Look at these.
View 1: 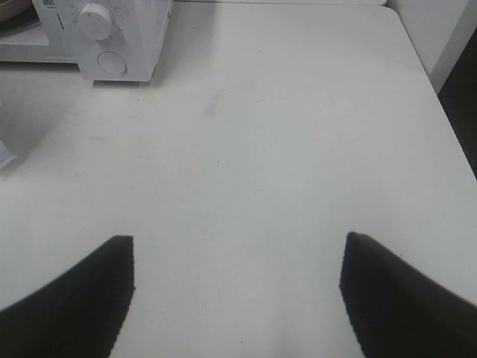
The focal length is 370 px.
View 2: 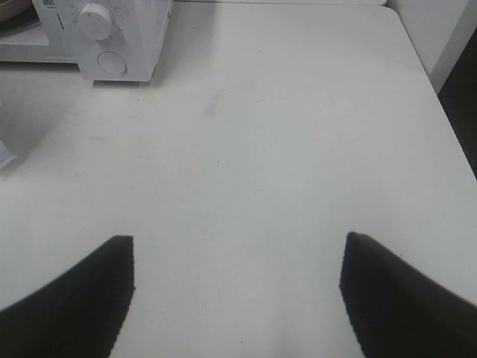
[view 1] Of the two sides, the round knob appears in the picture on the left.
